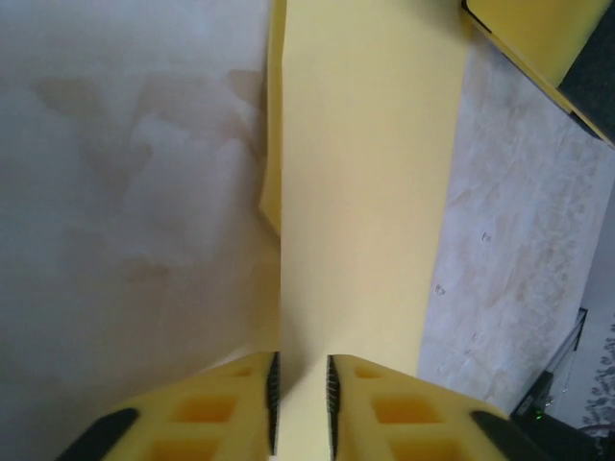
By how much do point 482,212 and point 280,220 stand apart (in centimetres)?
14.5

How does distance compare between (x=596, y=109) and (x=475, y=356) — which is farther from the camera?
(x=475, y=356)

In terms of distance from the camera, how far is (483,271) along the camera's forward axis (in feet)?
0.744

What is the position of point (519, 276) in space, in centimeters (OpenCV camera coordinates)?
(16.6, 3.2, 28.5)

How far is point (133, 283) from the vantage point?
78 mm

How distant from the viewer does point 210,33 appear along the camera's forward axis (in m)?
0.077

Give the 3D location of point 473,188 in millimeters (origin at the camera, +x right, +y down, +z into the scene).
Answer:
(85, -22, 187)

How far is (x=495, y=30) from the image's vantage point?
98 mm

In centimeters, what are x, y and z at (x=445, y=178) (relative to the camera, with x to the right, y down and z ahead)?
(6.2, -2.4, 16.3)

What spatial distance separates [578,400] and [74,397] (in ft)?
2.703

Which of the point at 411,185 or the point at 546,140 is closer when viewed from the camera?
the point at 411,185

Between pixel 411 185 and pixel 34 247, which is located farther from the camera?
pixel 411 185

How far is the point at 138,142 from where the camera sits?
0.238 ft

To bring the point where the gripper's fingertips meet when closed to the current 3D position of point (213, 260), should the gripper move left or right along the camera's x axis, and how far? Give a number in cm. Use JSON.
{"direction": "left", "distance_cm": 2.2}

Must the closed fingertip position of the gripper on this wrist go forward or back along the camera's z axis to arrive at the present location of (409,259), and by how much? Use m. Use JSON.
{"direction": "forward", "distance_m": 0.063}

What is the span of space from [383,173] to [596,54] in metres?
0.063

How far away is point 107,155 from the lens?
6.9cm

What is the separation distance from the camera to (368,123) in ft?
0.388

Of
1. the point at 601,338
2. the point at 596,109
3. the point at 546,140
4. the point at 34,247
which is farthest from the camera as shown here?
the point at 601,338

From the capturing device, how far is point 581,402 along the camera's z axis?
2.128 ft

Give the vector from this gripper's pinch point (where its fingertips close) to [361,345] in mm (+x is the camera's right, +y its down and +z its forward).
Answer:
(23, 9, 54)

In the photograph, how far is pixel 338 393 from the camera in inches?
2.85

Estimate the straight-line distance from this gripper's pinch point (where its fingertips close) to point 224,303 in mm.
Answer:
26

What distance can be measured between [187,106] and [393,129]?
0.245 feet

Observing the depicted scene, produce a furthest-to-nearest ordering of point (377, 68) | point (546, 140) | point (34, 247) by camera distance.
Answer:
point (546, 140)
point (377, 68)
point (34, 247)

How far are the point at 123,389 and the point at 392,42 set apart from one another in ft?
0.396

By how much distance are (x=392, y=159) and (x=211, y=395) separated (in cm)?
9.6
